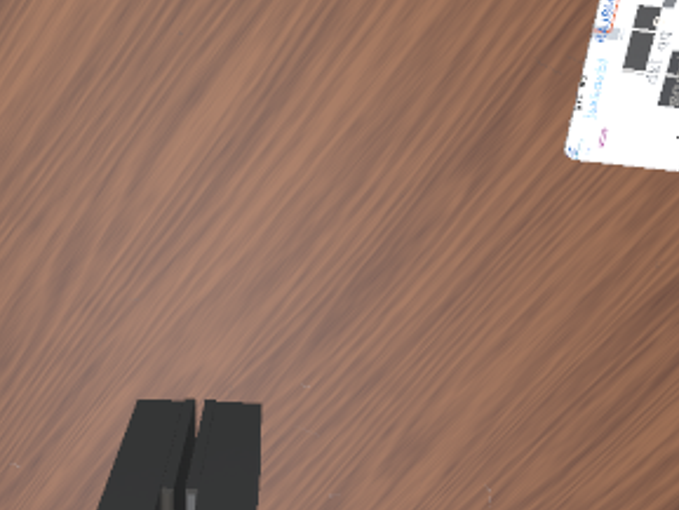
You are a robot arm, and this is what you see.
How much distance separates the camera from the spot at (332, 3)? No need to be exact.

17 cm

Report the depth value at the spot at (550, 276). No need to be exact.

20 cm

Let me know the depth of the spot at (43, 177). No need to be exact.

18 cm

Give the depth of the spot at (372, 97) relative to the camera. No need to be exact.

18 cm

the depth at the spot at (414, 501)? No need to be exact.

23 cm

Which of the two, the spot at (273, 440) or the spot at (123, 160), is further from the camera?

the spot at (273, 440)

